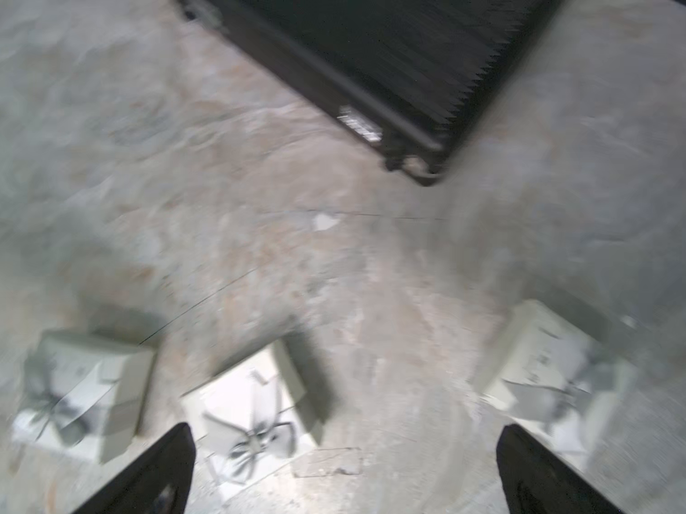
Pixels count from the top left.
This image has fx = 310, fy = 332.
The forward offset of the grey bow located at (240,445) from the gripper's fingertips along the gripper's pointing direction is 2.8 inches.
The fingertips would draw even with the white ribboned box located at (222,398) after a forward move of 3.5 inches.
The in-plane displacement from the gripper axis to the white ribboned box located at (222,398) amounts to 3.3 inches to the left and 3.2 inches down.
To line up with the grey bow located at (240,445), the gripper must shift left.
